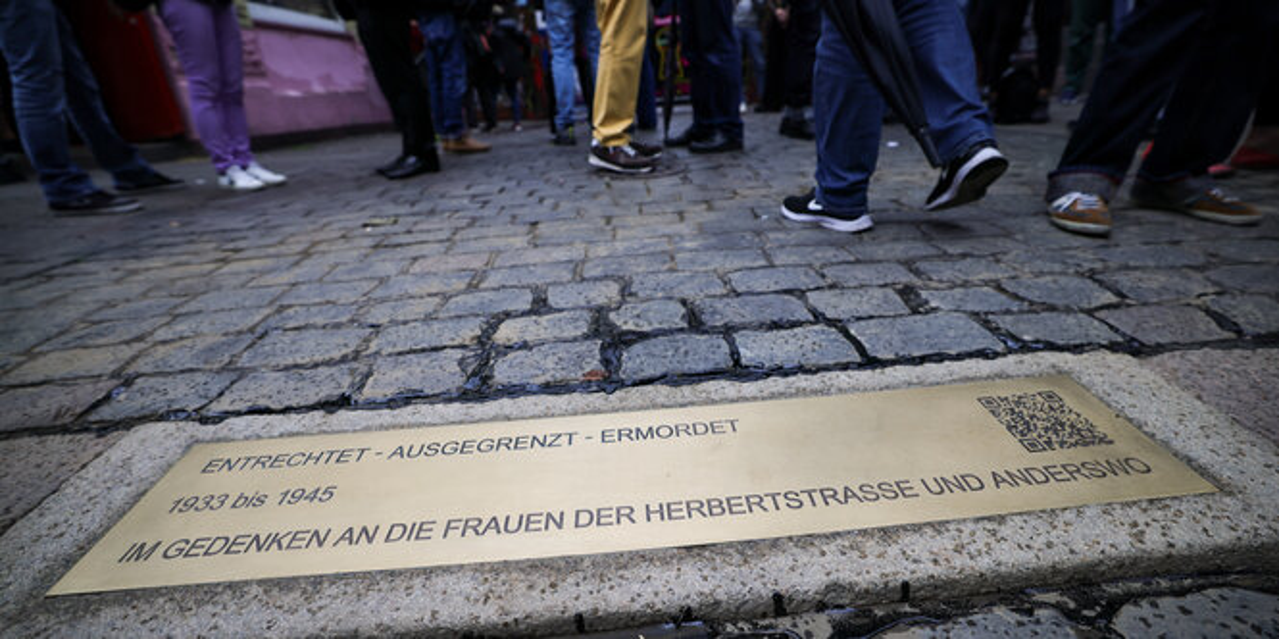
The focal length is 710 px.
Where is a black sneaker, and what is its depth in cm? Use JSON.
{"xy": [822, 214], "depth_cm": 148.0}
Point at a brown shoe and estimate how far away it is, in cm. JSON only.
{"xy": [1195, 201], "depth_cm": 138.3}
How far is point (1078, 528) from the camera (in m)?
0.65
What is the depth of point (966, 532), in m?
0.65
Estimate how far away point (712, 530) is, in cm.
66.4
